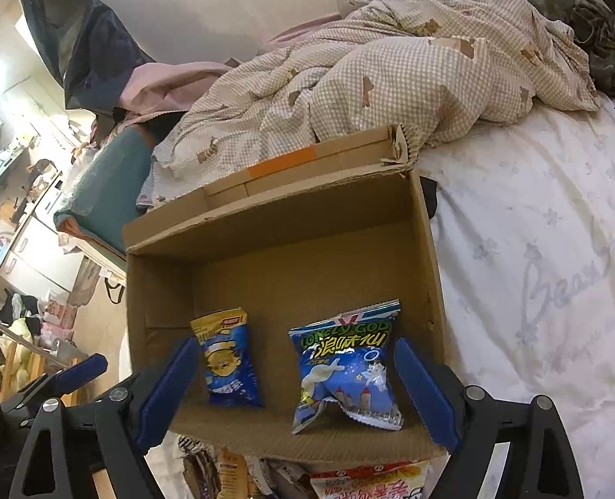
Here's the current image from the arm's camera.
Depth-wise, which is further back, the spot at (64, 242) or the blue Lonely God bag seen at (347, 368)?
spot at (64, 242)
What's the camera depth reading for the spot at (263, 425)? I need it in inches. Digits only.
8.0
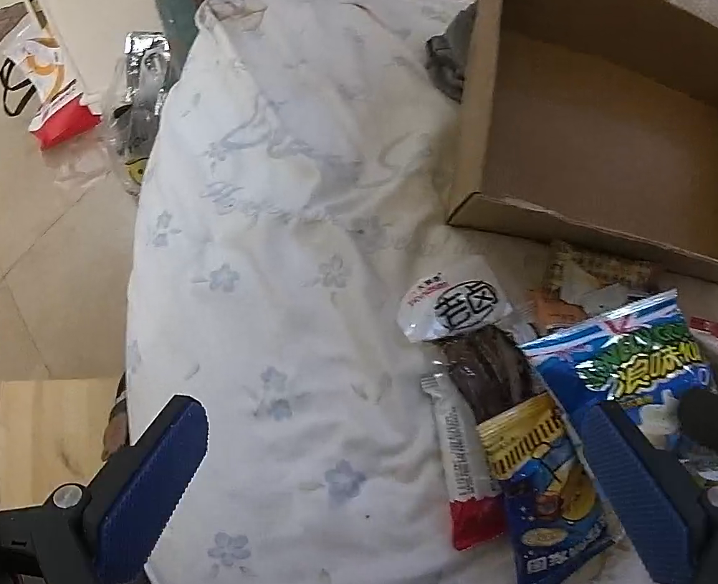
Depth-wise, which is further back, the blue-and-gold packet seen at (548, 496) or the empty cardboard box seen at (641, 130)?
empty cardboard box
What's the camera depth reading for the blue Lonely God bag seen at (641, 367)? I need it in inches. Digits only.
7.0
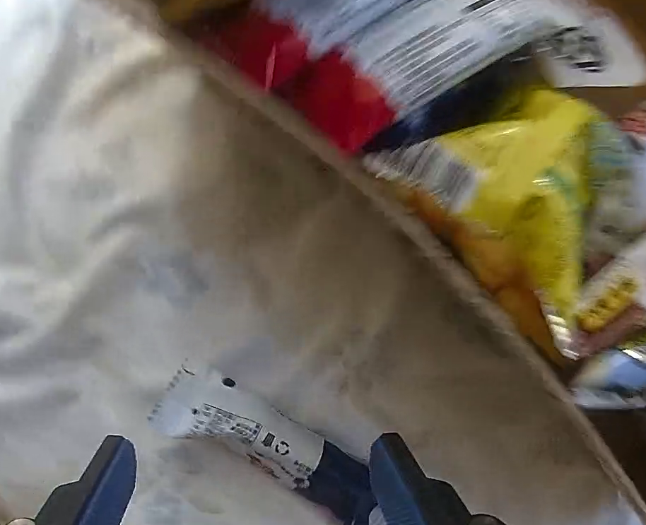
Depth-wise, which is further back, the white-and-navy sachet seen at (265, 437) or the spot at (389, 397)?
spot at (389, 397)
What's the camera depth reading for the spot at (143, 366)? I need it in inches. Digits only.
5.5
